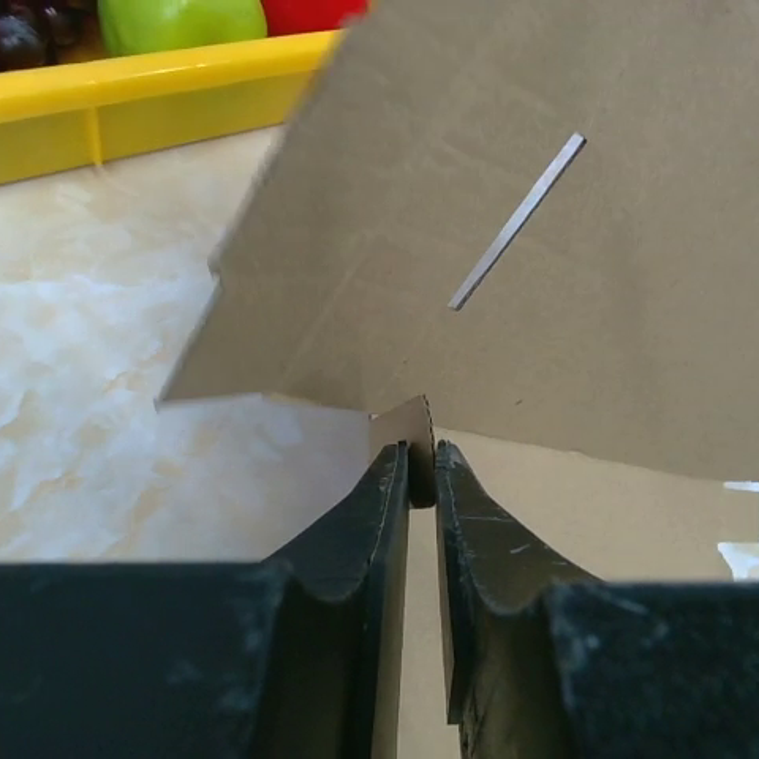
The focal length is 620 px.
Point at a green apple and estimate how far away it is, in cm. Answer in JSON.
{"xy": [136, 27], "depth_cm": 25.6}
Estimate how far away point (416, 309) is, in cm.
16.7
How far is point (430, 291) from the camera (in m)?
0.16
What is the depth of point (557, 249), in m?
0.16
